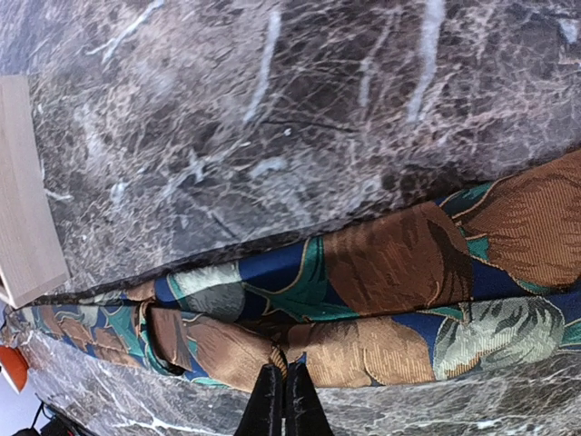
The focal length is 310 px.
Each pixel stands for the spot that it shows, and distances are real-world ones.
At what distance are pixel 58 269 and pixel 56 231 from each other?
0.028 m

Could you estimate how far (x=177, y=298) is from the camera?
140 mm

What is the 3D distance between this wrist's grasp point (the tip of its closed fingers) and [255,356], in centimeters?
2.1

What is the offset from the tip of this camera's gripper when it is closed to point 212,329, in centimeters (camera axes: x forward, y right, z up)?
(3.1, -3.0, 0.5)

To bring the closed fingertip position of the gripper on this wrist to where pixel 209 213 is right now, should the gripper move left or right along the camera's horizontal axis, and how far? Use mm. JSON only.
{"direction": "left", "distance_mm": 30}

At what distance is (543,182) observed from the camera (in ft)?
0.227

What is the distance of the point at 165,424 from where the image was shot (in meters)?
0.220

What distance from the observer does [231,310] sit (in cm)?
12.6

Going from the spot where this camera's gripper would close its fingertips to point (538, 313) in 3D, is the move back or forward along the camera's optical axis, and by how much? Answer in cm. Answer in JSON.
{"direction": "back", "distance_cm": 2.0}

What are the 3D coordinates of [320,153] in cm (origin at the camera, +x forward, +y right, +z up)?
(10.0, 1.3, 2.1)

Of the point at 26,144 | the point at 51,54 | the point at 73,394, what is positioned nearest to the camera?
the point at 51,54

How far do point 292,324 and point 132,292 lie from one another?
0.101m

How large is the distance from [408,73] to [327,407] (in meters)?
0.149

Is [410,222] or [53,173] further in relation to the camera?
[53,173]

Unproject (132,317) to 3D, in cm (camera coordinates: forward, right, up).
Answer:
(15.6, -8.4, -5.6)

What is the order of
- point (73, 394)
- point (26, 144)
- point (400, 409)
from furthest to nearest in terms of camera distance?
point (73, 394) → point (26, 144) → point (400, 409)

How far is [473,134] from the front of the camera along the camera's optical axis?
0.079 meters

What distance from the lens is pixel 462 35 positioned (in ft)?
0.232

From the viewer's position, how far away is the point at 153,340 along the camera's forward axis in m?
0.151

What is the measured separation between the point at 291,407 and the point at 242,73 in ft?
0.346

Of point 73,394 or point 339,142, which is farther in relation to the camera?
point 73,394

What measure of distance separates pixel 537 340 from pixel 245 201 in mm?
118

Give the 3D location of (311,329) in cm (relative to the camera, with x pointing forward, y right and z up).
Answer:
(11.3, 1.1, -4.2)

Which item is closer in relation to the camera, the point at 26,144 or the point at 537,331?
the point at 537,331

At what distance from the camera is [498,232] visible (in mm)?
77

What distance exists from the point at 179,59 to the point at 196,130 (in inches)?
1.21

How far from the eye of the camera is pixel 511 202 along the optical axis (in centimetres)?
7.4
